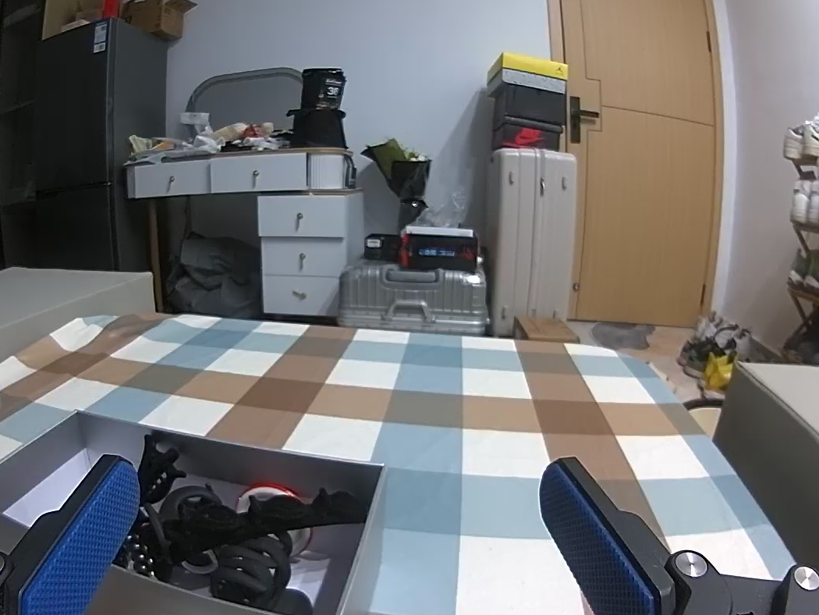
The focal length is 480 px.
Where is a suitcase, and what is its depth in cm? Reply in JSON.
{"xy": [387, 296], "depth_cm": 150.9}
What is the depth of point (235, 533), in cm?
18.4
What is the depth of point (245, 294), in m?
2.01
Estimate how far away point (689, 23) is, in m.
1.53
